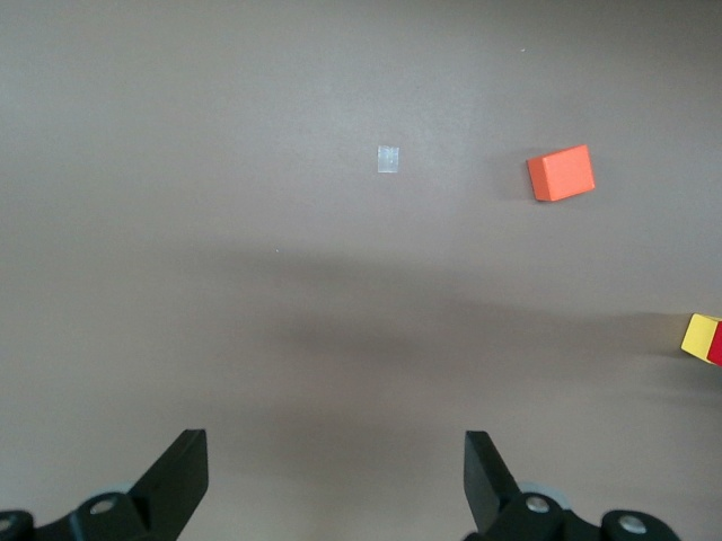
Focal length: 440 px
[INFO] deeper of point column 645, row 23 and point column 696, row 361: Point column 696, row 361
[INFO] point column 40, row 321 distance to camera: 556 mm
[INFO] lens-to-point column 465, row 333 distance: 553 mm
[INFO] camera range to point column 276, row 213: 526 mm
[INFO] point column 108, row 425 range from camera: 583 mm
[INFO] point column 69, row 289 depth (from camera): 547 mm
